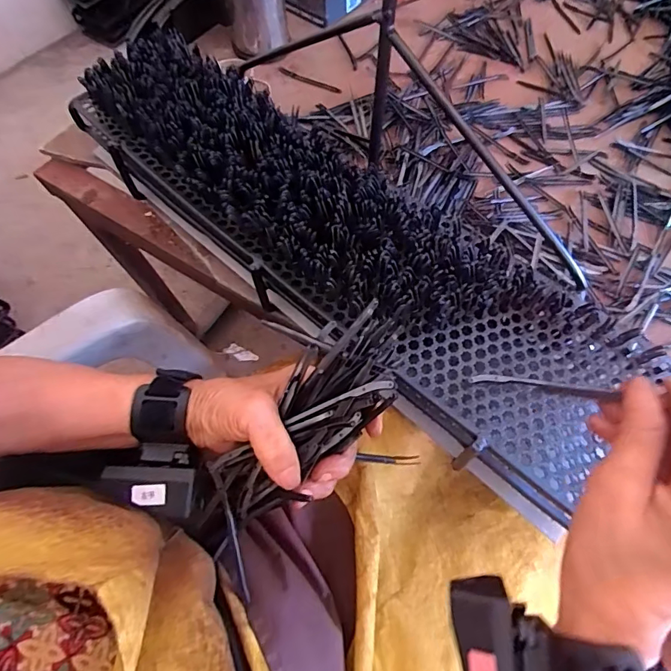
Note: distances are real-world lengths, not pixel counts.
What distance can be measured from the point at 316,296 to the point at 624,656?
0.899 feet

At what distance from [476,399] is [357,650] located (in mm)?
195

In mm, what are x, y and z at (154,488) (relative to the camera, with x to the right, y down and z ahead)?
(-115, 95, 326)

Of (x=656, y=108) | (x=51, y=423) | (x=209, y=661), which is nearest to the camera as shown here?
(x=209, y=661)

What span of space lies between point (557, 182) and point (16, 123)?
1406mm

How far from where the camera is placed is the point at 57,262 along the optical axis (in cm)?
109.7

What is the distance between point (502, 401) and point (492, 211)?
25.8 cm

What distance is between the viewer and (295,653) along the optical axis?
327mm

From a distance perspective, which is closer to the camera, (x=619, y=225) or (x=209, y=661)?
(x=209, y=661)

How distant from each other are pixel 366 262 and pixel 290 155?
5.10 inches

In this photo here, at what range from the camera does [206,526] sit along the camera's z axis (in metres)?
0.34

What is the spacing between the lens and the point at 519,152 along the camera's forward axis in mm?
536

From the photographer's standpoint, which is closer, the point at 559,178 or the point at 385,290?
the point at 385,290

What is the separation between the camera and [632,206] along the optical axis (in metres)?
0.50

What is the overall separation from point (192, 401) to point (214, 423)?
0.075 ft

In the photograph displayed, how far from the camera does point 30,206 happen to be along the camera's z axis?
1155 millimetres

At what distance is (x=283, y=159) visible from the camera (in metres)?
0.38

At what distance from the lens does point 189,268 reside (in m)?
0.51

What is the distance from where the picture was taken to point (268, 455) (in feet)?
0.94

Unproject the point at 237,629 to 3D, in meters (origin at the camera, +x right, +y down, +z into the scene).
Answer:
(-0.059, 0.183, 0.326)

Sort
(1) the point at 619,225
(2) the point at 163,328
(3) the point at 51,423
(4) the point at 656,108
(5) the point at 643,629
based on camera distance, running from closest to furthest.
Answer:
(5) the point at 643,629
(3) the point at 51,423
(2) the point at 163,328
(1) the point at 619,225
(4) the point at 656,108

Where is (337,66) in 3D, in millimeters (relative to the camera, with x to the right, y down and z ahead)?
(4, -397, 622)

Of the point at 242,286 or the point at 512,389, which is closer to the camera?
the point at 512,389
